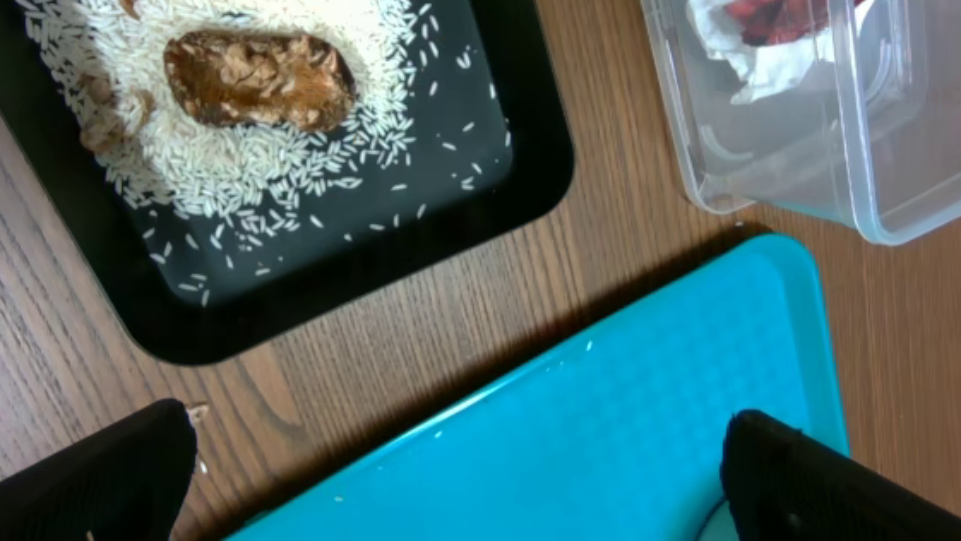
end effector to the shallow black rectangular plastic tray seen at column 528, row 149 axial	186 mm
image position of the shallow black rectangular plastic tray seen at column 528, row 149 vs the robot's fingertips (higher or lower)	higher
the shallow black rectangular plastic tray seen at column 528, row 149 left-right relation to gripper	right
